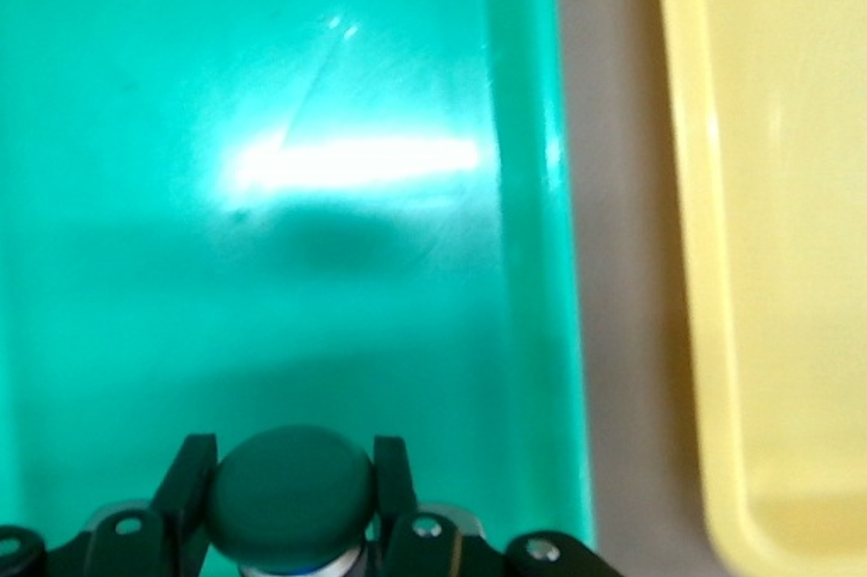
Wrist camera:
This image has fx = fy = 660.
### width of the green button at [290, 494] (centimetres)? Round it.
~3 cm.

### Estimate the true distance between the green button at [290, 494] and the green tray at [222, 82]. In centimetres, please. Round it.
~18 cm.

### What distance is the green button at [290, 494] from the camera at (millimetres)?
~134 mm.

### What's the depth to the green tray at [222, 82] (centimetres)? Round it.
~26 cm.

